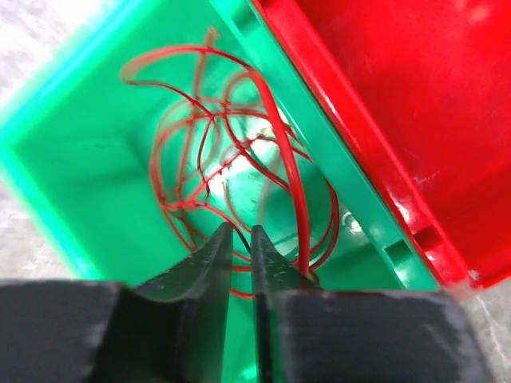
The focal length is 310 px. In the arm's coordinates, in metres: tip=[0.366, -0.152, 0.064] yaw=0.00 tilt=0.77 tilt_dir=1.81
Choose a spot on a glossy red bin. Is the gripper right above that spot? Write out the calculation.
Glossy red bin: at (409, 76)
Spot straight below the gripper: (260, 213)
Gap right in the picture: about 0.077 m
Gap up in the picture: about 0.076 m
Picture right, in the arm's axes = (cos(yaw), sin(yaw)) = (cos(0.00), sin(0.00)) = (1.000, 0.000)
Picture up, in the arm's axes = (-sin(yaw), cos(yaw)) = (0.000, 1.000)
Move = gap right * picture right + gap up * picture up = 0.077 * (1.000, 0.000) + 0.076 * (0.000, 1.000) = (0.077, 0.076) m
New position = tip + move = (0.366, -0.152) + (0.077, 0.076) = (0.443, -0.076) m
Length of the move = sqrt(0.077^2 + 0.076^2) = 0.108 m
Lined up (within 0.02 m)? 0.108 >= 0.02, so no
